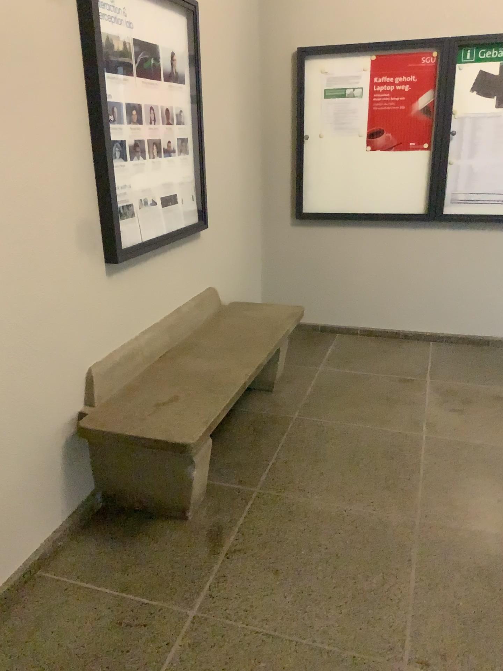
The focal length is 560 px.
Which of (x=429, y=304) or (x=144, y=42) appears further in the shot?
(x=429, y=304)

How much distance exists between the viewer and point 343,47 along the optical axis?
12.0 feet

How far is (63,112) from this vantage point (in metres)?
1.98

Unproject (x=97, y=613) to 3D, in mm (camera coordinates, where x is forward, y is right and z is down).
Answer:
(1829, -505, 937)

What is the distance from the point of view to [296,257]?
167 inches

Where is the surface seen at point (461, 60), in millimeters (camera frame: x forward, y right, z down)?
(3482, 1318, -1675)

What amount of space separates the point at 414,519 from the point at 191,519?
897 millimetres

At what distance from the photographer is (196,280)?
10.6 feet

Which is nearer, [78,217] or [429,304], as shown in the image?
[78,217]

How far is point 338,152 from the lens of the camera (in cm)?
389

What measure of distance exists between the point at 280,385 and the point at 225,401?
1175mm

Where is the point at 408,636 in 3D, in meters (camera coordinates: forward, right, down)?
(1.71, 0.49, 0.95)

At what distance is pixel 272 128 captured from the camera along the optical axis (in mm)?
3996

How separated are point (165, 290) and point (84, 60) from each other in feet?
3.79

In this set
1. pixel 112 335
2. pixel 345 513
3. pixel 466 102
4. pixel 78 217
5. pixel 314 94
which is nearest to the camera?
pixel 78 217

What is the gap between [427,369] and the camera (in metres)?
3.61

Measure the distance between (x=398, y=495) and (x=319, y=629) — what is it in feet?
2.61

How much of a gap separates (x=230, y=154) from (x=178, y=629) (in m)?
2.78

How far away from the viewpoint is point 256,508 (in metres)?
2.33

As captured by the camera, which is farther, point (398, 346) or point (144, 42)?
point (398, 346)

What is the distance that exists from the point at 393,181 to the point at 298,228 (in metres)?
0.75

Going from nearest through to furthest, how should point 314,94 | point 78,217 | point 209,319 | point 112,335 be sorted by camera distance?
point 78,217 → point 112,335 → point 209,319 → point 314,94

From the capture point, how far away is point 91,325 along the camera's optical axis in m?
2.29
